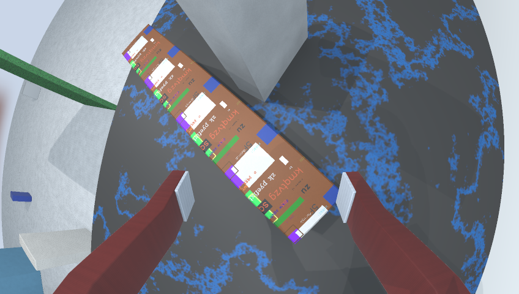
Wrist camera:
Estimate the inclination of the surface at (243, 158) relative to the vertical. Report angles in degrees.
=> 90 deg
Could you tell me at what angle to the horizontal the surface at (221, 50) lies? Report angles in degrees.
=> 90 deg
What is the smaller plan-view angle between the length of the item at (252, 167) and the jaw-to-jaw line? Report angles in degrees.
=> 44 deg
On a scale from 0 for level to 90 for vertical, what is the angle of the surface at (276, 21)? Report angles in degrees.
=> 90 deg
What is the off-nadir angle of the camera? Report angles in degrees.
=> 15 deg
